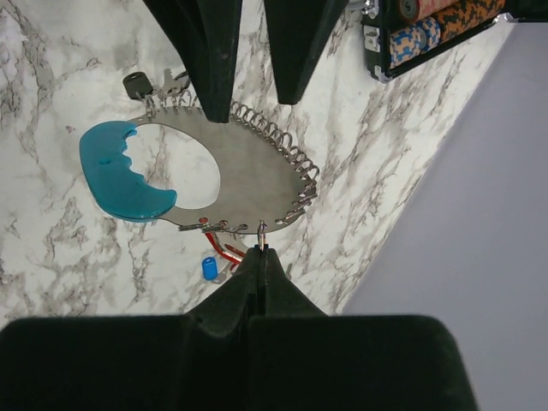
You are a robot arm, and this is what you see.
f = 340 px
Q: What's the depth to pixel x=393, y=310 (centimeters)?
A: 73.3 cm
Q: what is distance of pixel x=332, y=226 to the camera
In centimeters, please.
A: 62.2 cm
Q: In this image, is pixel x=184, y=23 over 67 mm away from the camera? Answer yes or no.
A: yes
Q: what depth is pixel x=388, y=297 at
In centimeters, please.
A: 74.4 cm
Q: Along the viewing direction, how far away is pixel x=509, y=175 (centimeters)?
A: 54.8 cm
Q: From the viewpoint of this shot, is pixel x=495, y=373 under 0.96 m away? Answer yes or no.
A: yes
